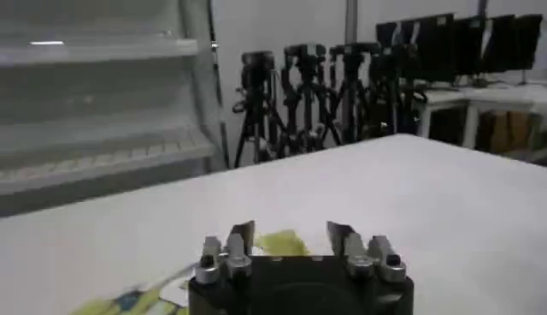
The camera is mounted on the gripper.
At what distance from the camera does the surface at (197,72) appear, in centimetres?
115.0
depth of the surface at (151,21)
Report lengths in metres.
1.218
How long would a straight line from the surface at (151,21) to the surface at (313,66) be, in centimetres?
73.8
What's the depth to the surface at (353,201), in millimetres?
477
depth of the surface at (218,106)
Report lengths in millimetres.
932
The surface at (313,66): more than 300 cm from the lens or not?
No
